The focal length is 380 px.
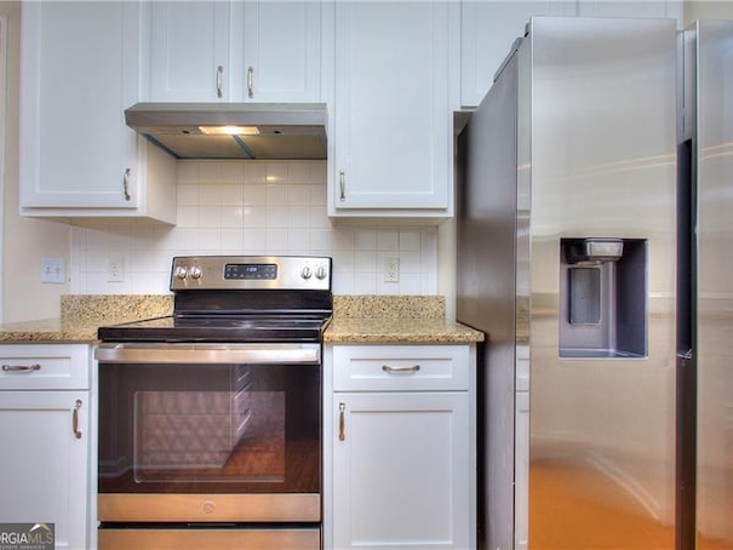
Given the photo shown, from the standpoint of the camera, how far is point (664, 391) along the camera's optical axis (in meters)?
1.04

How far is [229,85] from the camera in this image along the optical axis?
1491mm

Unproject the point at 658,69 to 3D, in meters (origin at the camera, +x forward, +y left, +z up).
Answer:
(1.04, -0.80, 0.56)

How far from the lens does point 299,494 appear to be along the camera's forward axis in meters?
1.26

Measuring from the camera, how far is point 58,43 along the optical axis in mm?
1472

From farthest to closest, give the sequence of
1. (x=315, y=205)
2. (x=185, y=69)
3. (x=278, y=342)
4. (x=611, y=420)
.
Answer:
(x=315, y=205) > (x=185, y=69) > (x=278, y=342) > (x=611, y=420)

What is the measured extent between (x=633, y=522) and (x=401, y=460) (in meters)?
0.66

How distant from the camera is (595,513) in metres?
1.05

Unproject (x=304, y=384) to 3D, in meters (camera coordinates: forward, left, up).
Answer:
(1.26, 0.21, -0.37)

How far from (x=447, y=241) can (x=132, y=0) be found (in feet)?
5.37

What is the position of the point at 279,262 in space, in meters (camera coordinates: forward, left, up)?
(1.73, 0.40, 0.06)

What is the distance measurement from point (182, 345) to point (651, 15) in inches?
84.3

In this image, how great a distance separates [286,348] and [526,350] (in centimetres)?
73

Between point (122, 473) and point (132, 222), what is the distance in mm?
1052

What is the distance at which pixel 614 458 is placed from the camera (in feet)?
3.42

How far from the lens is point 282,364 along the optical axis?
4.07ft

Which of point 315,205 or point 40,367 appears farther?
point 315,205

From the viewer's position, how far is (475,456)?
4.27 ft

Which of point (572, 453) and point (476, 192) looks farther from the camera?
point (476, 192)

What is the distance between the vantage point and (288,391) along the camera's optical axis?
4.13 feet

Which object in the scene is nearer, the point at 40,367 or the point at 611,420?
the point at 611,420

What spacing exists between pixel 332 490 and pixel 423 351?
0.56m

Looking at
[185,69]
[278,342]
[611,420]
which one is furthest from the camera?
[185,69]
